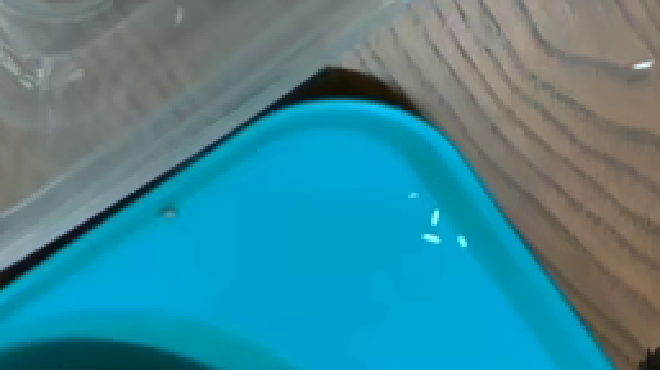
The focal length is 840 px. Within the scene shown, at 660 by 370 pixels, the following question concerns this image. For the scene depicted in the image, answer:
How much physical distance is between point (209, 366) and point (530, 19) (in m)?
0.162

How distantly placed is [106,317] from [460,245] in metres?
0.124

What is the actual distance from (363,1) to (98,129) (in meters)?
0.094

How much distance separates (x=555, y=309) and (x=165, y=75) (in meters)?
0.159

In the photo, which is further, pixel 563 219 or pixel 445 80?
pixel 563 219

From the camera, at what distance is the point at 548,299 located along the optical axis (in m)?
0.306

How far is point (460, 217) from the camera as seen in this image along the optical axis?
291 mm

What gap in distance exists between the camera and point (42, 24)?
0.805 ft

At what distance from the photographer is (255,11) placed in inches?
9.98

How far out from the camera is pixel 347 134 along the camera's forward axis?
0.897ft

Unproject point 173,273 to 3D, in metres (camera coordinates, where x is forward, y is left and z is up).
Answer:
(0.286, 0.054, -0.030)

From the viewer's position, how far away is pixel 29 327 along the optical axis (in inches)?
11.30

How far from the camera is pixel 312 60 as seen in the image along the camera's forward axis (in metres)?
0.260

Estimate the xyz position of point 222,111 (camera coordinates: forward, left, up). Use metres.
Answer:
(0.259, 0.034, 0.023)

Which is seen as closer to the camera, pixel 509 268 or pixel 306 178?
pixel 306 178

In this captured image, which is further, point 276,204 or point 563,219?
point 563,219

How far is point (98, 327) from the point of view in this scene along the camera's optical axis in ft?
0.954

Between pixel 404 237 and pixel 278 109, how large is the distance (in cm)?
6.4

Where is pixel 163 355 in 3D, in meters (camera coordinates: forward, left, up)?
(0.299, 0.060, -0.060)

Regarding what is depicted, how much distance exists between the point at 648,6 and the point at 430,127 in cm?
7.9

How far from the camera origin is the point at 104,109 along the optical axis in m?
0.260
